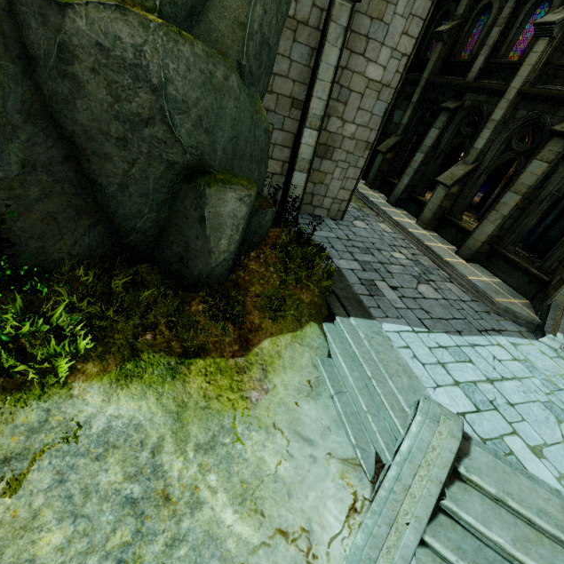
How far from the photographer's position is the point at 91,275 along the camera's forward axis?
4.62 m

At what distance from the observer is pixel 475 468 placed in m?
4.10

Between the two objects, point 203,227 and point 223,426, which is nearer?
point 223,426

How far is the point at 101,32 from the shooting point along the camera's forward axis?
358 cm

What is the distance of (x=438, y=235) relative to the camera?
40.9ft

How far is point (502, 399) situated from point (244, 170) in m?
6.97

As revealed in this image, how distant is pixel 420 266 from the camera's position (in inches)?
387

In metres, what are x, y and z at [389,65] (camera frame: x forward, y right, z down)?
(8.63, 3.26, -6.59)

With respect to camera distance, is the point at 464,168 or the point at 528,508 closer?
the point at 528,508

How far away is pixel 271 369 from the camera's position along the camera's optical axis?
5.28 m

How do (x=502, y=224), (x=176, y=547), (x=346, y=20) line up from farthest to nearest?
(x=502, y=224) > (x=346, y=20) > (x=176, y=547)

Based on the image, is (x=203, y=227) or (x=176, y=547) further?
(x=203, y=227)

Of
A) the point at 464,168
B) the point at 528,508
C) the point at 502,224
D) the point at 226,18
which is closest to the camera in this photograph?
the point at 528,508

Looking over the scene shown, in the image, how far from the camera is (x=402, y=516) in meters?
3.65

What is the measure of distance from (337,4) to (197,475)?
10091 mm

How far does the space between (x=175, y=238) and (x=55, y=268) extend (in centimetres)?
194

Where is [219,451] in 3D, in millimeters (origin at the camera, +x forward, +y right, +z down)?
(4046, -888, 2411)

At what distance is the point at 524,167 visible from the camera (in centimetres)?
936

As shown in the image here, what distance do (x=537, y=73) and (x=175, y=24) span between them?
11.9 m

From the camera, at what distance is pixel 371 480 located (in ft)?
13.6

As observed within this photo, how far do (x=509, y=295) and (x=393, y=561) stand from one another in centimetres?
880

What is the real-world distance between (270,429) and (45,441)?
2863mm

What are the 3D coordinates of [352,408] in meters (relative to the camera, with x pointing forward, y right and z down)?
(5.00, 1.23, 2.21)
